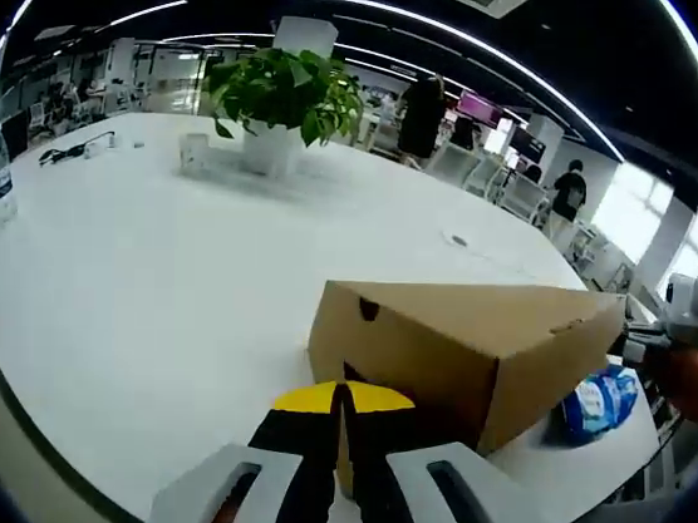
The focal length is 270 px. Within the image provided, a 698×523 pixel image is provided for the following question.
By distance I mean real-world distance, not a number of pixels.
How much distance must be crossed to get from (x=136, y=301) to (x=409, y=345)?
280 millimetres

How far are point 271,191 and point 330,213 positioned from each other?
0.133 metres

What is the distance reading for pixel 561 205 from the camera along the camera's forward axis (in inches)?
101.76

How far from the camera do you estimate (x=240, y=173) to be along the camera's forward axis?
1.764 ft

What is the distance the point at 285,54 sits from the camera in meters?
0.377

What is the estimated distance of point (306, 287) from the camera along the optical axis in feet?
1.048

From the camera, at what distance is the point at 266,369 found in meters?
0.219

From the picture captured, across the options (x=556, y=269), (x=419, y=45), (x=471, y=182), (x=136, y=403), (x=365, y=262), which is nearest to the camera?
(x=136, y=403)

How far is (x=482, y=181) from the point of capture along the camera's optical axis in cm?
252.0

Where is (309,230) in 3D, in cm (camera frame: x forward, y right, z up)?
(42.7, -6.4, 5.1)

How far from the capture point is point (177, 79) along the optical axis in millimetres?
3749

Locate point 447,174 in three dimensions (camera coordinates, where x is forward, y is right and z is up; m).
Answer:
(2.083, 0.845, 0.744)

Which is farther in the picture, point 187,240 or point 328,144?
point 328,144

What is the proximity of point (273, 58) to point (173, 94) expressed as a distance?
5906 millimetres

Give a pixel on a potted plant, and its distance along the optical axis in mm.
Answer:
(285, 93), 413 mm

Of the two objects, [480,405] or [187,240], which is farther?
[187,240]

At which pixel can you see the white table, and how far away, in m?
[160,295], 0.237 m

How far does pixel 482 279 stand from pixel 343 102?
47.8cm

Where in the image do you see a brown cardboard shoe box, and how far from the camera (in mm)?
[462, 356], 84 mm

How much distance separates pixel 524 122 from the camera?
200.70 inches
